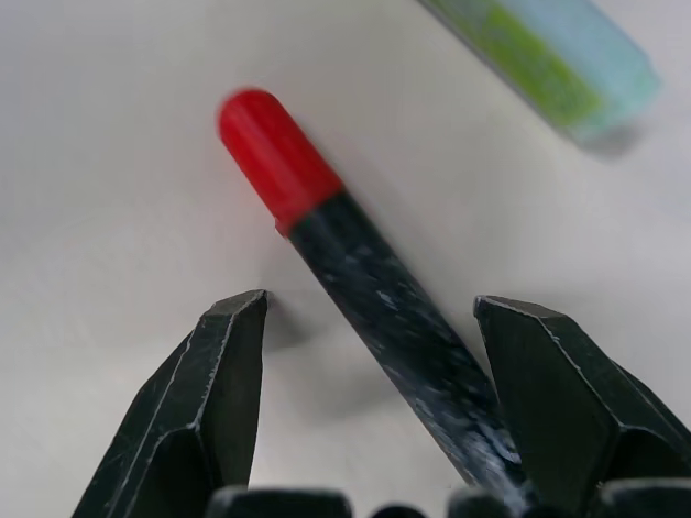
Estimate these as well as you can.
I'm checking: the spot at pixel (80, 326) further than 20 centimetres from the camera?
Nope.
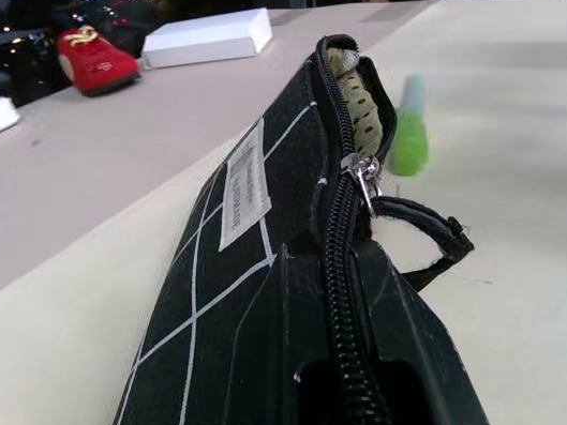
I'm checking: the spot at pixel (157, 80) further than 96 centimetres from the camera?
Nope.
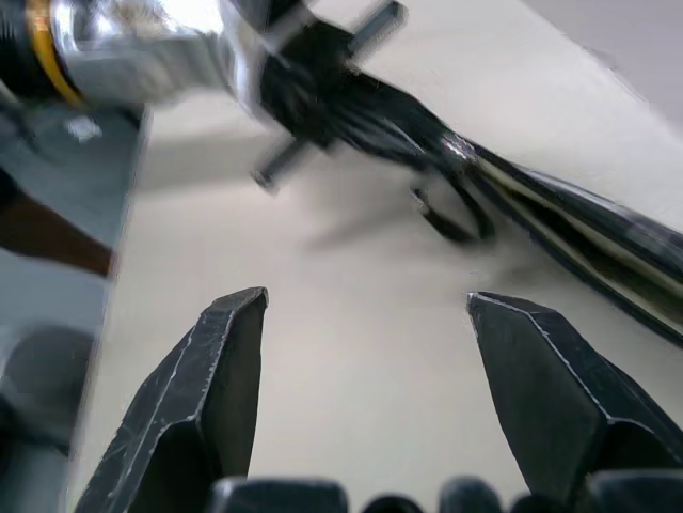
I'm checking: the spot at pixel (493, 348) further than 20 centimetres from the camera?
Nope.
